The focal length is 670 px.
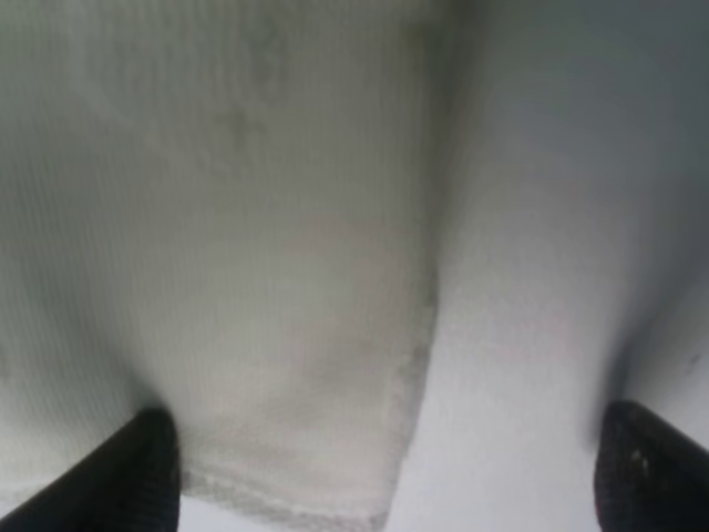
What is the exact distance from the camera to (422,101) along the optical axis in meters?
0.088

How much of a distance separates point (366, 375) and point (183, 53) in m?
0.057

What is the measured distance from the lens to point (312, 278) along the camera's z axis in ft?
0.337

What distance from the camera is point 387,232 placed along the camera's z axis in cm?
9.8

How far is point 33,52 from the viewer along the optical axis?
87 millimetres

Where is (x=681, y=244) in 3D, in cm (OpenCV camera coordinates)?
(4.7, -0.3, 9.7)

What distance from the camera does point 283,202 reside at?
0.317 feet

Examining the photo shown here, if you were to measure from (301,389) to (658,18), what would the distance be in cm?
7.5

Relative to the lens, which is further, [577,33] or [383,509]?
[383,509]

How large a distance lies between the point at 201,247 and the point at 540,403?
6.1 cm

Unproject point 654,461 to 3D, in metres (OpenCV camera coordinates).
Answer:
(0.040, 0.027, 0.091)

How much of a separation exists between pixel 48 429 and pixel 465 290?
0.255ft

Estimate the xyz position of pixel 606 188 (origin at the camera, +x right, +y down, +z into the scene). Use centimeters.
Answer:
(3.5, -1.0, 9.3)

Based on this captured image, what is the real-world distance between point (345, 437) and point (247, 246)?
4.1cm

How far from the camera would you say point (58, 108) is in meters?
0.091

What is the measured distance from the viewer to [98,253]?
10.2 centimetres

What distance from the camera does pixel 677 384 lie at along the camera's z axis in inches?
4.35

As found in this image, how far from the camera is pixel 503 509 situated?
0.127m

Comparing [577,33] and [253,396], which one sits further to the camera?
[253,396]

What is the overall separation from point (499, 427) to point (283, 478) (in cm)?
4.1
